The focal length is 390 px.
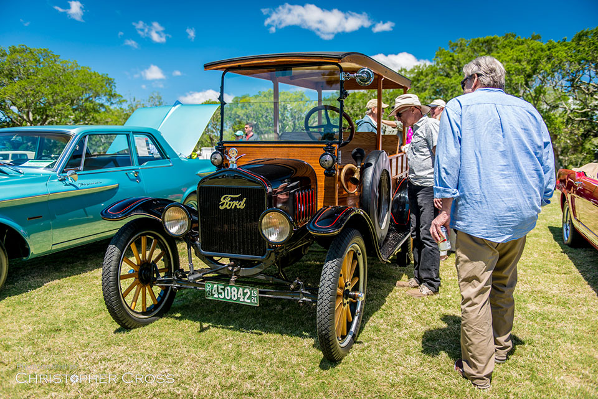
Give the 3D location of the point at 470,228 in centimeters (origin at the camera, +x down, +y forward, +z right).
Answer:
(18, 240, 104)

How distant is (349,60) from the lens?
3348 mm

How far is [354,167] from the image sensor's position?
3.77m

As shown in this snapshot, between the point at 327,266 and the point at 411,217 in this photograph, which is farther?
the point at 411,217

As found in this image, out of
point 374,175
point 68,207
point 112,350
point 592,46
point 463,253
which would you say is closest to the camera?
point 463,253

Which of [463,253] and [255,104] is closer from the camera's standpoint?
[463,253]

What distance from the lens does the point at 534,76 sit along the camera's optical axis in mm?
22438

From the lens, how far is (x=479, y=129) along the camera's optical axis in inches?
91.6

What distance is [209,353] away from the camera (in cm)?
295

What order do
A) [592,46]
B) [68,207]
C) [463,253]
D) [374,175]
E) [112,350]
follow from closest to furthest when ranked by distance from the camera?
[463,253]
[112,350]
[374,175]
[68,207]
[592,46]

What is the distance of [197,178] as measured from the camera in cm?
628

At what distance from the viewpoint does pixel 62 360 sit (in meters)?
2.89

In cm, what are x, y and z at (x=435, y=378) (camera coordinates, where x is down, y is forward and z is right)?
(120, 264, 92)

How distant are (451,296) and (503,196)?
2.00 m

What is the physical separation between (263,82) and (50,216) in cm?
277

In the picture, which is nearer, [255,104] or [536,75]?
[255,104]

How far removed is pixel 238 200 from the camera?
3.04 meters

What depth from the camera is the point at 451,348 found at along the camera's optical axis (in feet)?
9.91

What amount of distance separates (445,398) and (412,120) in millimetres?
2737

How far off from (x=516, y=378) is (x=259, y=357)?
1756 mm

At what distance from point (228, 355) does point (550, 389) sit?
2166 mm

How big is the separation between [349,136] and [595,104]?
22055mm

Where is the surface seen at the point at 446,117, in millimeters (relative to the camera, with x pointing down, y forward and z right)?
(-499, 2412, 901)
